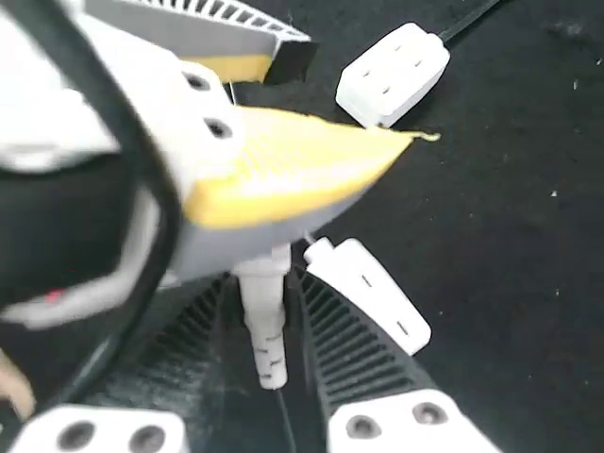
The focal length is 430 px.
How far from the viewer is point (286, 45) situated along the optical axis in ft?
0.35

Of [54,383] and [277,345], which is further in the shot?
[54,383]

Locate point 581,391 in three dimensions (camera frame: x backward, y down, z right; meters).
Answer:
(-0.171, 0.068, 0.114)

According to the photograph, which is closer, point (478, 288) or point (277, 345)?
point (277, 345)

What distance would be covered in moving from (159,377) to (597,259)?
190 millimetres

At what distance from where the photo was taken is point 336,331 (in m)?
0.10

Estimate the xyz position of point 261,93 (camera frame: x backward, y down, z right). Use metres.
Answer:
(-0.202, -0.059, -0.016)

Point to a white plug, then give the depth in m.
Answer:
[266,326], 0.117 m

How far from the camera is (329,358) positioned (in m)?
0.09

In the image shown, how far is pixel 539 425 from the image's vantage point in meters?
0.17

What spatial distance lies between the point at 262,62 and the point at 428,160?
113mm

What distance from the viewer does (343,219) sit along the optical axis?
0.19 m

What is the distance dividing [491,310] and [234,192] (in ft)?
0.52

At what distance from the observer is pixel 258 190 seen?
59 mm

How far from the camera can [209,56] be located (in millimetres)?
98

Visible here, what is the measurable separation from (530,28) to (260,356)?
211mm

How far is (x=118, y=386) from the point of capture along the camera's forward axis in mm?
82

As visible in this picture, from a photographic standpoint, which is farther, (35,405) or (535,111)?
(535,111)
